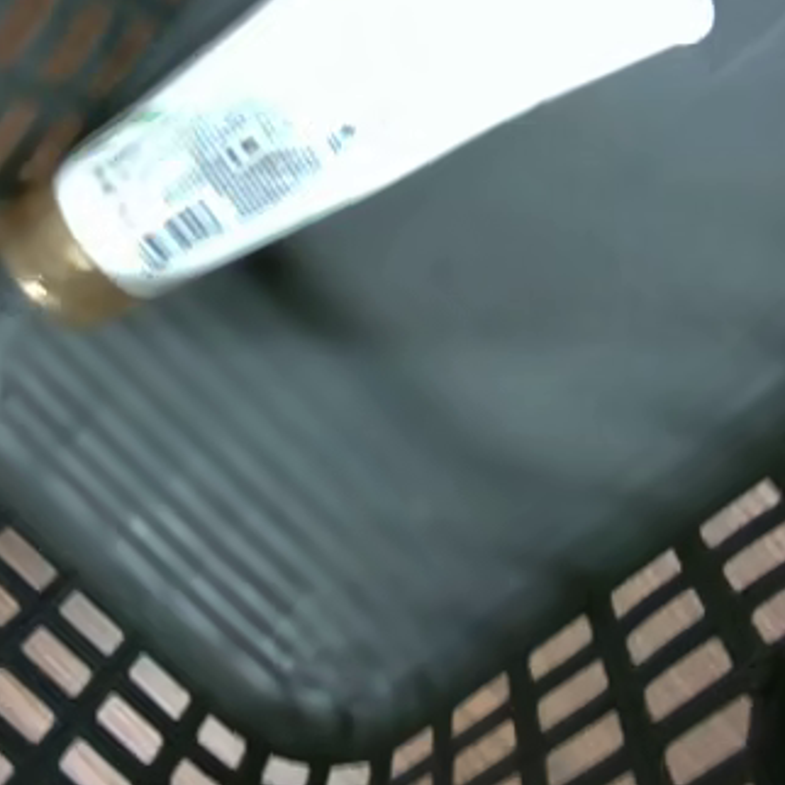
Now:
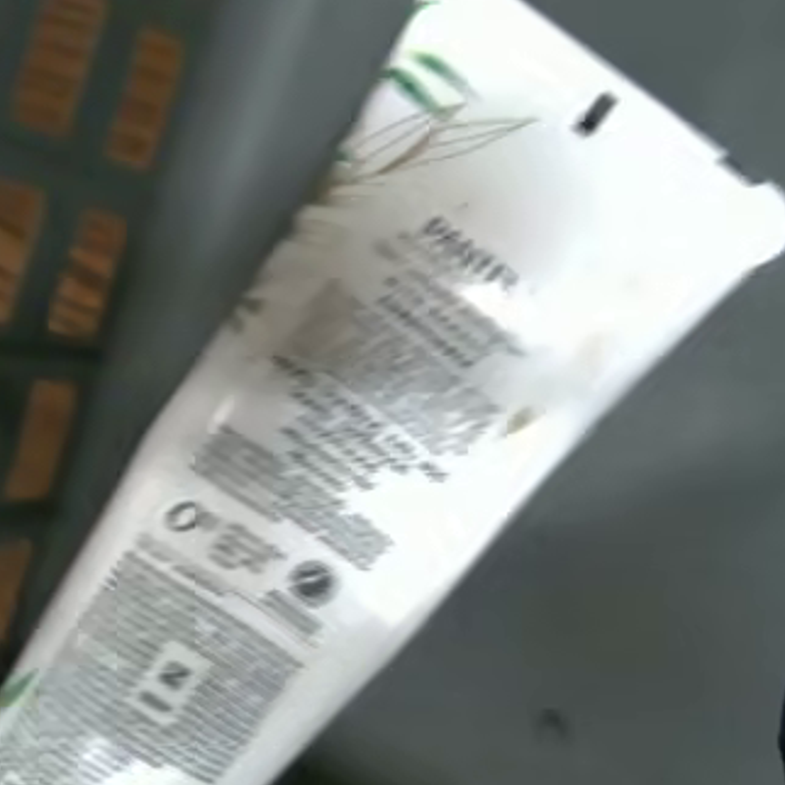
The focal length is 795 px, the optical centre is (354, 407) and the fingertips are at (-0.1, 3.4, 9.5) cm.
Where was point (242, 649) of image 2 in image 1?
[294, 147]
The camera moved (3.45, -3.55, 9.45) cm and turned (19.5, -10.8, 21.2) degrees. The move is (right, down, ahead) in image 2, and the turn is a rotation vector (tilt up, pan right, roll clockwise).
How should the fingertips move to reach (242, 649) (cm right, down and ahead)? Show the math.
Match in image 1: (294, 147)
Lens distortion: small
With the camera's turn undone = (294, 147) rotated by (-19.5, 10.8, -21.2) degrees = (405, 432)
Shift in y = 432 - 649 = -217 px
Pixels from centre = 432 - 407 = 25 px
Depth = (focal length × move down - pixels from centre × move ahead) / shift = (795 × (-3.55) - 25 × 9.45) / (-217) = (-2822.25 - 236.25) / (-217) = -3058.5 / (-217) = 14.1 cm
Right of the camera = (x - centre x) × depth / focal length = (242 - 354) × 14.1 / 795 = -2.0 cm
Down from the camera = (y - centre y) × depth / focal length = (649 - 407) × 14.1 / 795 = 4.3 cm
Offset = (right, down, depth) - fingertips = (-2.0, 4.3, 14.1) - (-0.1, 3.4, 9.5) = (-1.9, 0.9, 4.6) cm
Between the fingers? no
